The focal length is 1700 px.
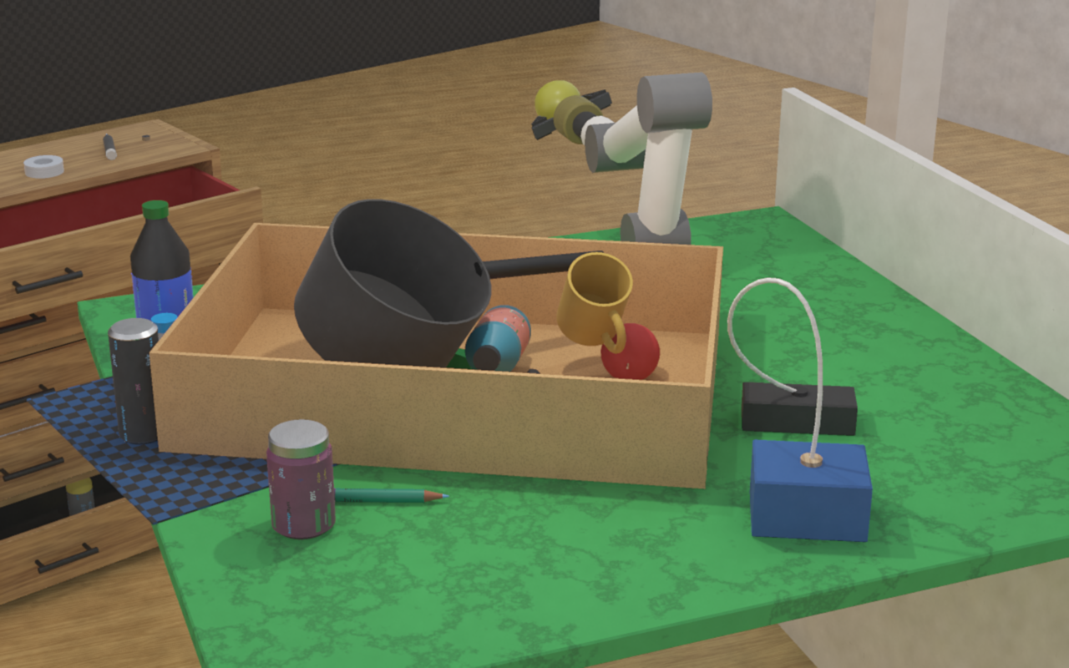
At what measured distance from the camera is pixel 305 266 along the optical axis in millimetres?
2198

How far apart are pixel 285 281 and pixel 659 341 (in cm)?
49.2

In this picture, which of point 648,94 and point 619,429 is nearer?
point 619,429

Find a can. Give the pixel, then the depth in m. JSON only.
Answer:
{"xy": [134, 378], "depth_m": 1.854}

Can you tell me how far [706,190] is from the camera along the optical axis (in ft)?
15.676

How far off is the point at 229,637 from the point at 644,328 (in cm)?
67.5

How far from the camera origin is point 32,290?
2.619 meters

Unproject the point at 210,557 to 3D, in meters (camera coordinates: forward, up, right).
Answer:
(1.683, -0.221, -0.321)

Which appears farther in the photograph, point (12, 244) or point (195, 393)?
point (12, 244)

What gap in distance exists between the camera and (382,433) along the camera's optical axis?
1.830 m

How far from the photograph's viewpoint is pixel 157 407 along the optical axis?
185.4cm

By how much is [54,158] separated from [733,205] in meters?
2.265

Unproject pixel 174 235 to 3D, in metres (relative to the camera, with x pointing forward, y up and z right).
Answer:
(2.012, 0.116, -0.426)

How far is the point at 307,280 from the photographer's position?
1.927 meters

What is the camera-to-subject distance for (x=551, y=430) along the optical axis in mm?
1801

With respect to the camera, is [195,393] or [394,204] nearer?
[195,393]

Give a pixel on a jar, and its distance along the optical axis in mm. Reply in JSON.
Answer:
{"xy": [301, 479], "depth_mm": 1679}

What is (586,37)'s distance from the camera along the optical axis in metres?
6.314

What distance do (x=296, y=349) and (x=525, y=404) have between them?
0.435 m
